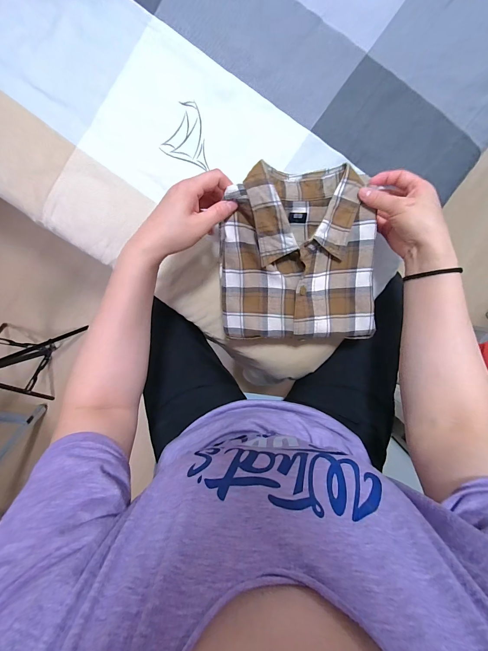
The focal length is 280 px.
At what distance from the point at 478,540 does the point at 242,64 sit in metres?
0.640

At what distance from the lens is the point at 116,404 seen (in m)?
0.338

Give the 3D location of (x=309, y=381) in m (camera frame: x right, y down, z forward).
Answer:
(0.128, 0.109, 0.545)

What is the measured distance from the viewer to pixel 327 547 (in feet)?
0.636

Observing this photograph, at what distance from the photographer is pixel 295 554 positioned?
19.0cm

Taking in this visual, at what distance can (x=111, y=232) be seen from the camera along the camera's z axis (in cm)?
49.8

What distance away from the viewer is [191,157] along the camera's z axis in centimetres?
46.3

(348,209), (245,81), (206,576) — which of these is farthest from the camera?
(245,81)

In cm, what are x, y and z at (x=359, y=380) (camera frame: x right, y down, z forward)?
(20.3, 9.7, 48.9)

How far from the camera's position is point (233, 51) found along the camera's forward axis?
0.440 m

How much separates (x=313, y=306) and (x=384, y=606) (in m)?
0.322

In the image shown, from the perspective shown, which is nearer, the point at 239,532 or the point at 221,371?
the point at 239,532

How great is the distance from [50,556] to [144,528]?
0.060 m

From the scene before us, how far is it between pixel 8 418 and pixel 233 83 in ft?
4.968

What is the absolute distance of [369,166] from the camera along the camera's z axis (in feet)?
1.486

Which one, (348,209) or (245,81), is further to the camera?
(245,81)

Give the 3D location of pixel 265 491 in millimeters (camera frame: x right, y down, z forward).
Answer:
(18, 140, 234)

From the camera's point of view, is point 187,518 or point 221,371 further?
point 221,371

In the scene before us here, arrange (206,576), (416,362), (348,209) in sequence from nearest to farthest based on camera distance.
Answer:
1. (206,576)
2. (416,362)
3. (348,209)

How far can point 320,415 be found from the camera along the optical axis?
18.62 inches

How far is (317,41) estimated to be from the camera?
43.4 cm

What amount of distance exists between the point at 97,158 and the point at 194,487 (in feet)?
1.711

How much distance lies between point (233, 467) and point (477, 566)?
186 mm
